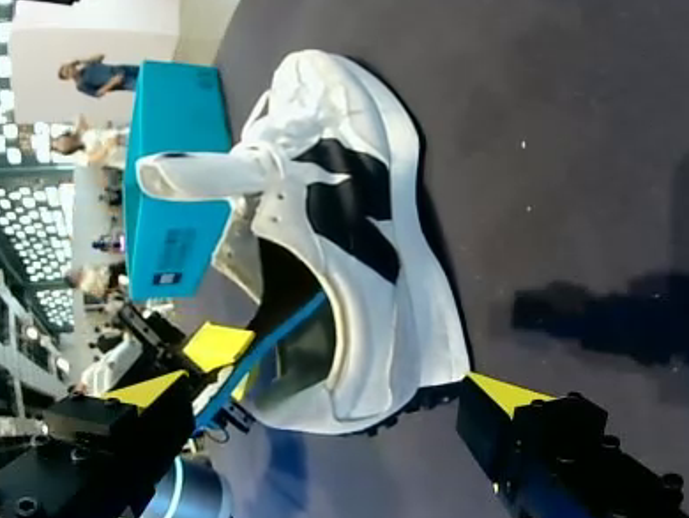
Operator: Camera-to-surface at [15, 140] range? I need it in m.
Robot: I'd say 4.45 m.
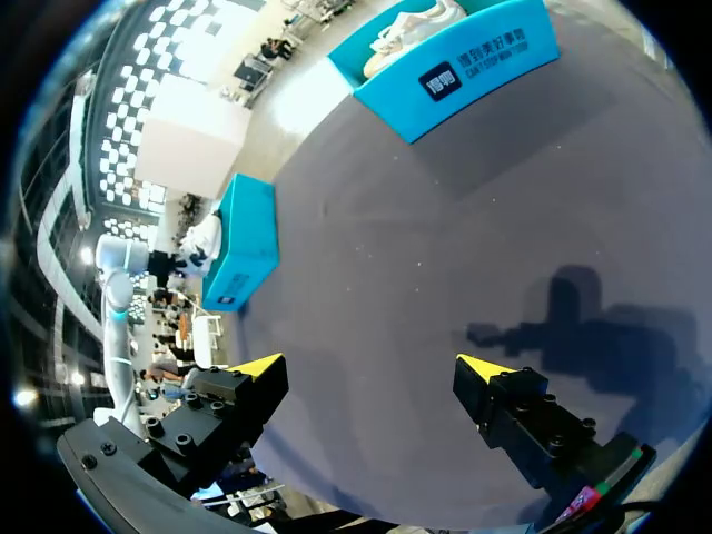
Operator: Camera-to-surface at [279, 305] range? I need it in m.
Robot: I'd say 0.54 m.
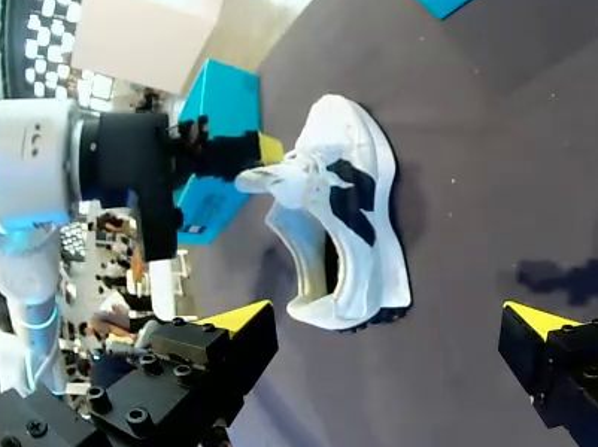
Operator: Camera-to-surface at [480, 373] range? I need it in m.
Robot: I'd say 0.24 m.
